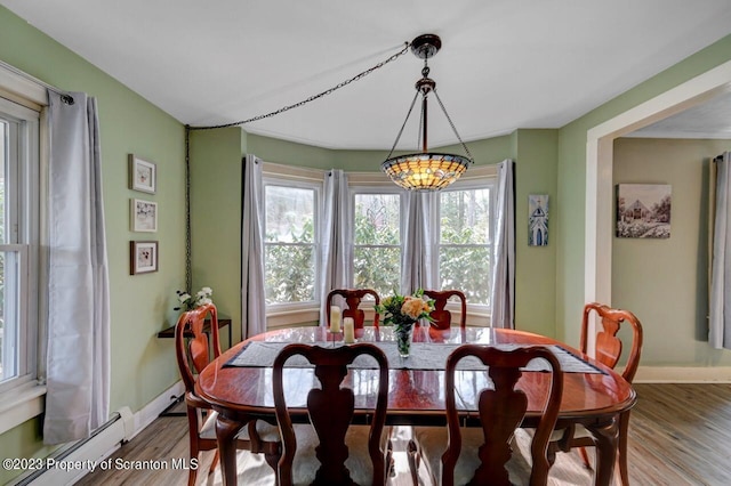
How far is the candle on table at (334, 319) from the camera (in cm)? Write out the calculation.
Edge pixels: (335, 305), (335, 332)
Actual size ≈ 18.4 cm
Apparent size = 332 - 305 = 27 px
Focal length ≈ 330 px
Depth = focal length · actual size / apparent size = 330 · 18.4 / 27 = 224.9 cm
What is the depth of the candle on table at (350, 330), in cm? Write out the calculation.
Edge pixels: (348, 317), (349, 344)
Actual size ≈ 16.3 cm
Apparent size = √((349 - 348)² + (344 - 317)²) = 27 px
Depth = focal length · actual size / apparent size = 330 · 16.3 / 27 = 199.2 cm
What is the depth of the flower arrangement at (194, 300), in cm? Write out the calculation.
Edge pixels: (174, 307), (213, 303)
Actual size ≈ 35.7 cm
Apparent size = √((213 - 174)² + (307 - 303)²) = 39 px
Depth = focal length · actual size / apparent size = 330 · 35.7 / 39 = 302.1 cm
